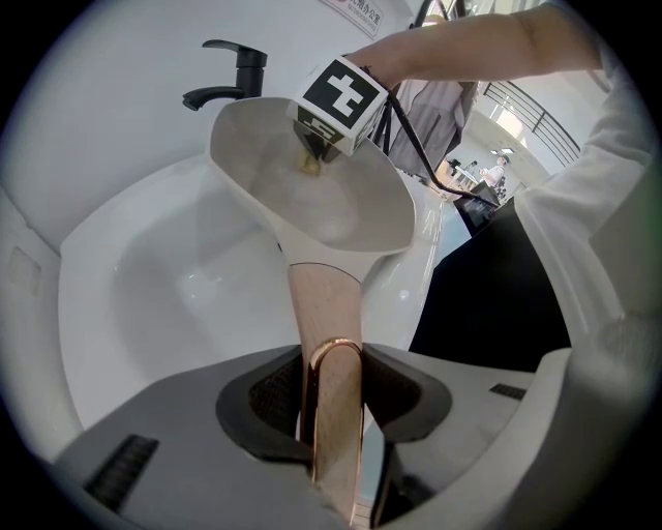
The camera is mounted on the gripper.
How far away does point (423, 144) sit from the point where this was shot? 591mm
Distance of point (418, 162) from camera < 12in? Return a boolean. false
